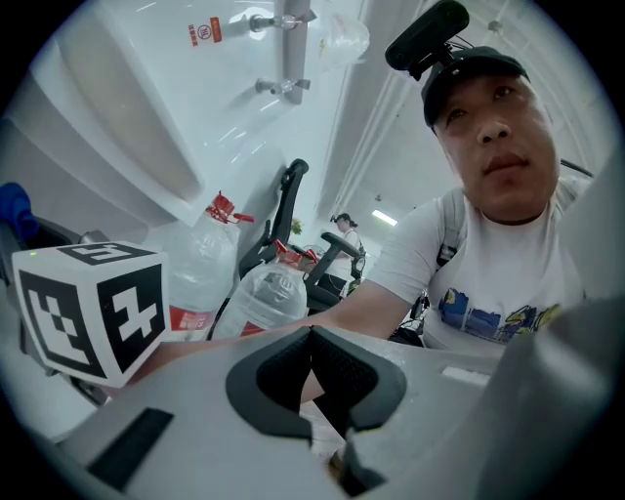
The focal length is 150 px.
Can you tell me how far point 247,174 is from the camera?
65.7cm

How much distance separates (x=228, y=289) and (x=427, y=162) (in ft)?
12.11

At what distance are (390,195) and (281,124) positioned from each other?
3.67m

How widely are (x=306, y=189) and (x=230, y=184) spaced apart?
1404 mm

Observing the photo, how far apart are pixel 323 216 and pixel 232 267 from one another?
14.213 feet

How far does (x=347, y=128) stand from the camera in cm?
201.9

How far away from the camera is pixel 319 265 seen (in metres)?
0.73

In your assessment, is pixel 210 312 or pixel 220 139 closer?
pixel 220 139

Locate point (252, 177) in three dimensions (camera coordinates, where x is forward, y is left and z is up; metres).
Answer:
(0.707, 0.317, 0.387)

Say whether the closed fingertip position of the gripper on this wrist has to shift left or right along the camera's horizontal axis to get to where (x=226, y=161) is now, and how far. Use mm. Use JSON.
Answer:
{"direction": "left", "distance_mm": 142}

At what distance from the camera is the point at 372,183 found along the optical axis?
11.197 ft

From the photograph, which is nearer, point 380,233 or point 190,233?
point 190,233

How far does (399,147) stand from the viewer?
229.5 cm

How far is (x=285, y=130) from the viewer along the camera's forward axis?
0.74 m

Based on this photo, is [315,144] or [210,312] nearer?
[210,312]

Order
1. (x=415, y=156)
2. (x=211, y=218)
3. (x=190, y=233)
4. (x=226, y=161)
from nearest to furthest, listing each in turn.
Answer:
(x=226, y=161)
(x=190, y=233)
(x=211, y=218)
(x=415, y=156)

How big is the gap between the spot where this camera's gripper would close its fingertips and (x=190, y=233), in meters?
0.30

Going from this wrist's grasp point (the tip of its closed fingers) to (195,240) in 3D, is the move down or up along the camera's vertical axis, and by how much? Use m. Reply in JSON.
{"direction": "up", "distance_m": 0.072}

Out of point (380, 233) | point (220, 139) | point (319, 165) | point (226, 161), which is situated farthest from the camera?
point (380, 233)

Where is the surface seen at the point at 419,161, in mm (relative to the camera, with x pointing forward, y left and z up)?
(2342, -2184, 1800)

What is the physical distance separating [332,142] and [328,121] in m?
0.59

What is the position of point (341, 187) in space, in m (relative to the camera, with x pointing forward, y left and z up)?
(3.078, -0.645, 1.369)

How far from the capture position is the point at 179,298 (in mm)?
226

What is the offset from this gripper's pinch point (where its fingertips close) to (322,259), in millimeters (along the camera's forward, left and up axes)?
(626, -46, 6)

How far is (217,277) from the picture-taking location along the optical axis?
12.11 inches

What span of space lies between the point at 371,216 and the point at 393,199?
2.842 feet

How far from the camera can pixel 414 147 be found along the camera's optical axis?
2148 millimetres
